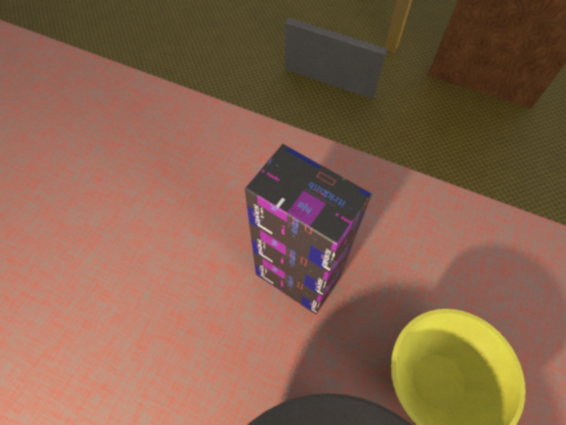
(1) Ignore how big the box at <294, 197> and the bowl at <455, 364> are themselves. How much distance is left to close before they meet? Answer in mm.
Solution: 80
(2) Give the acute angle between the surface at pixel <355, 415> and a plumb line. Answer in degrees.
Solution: 29
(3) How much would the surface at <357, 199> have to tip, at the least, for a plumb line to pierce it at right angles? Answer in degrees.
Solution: 0
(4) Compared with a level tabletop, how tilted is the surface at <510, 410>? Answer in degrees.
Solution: 76
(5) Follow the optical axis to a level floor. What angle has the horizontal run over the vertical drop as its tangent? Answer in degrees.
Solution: 28
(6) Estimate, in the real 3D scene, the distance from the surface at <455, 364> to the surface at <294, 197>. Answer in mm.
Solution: 274
